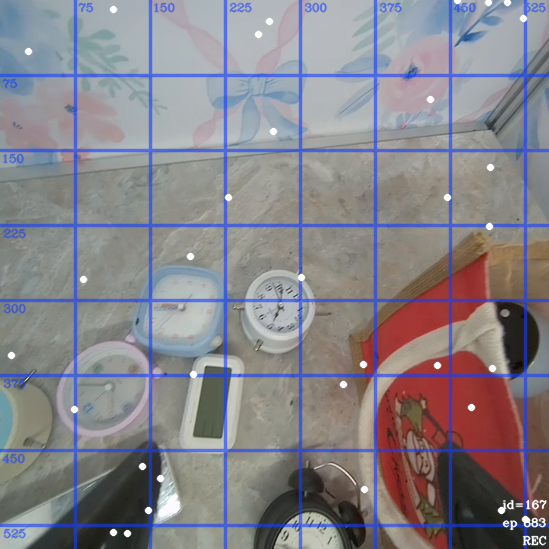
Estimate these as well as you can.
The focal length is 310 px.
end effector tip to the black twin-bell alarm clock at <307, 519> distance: 0.25 m
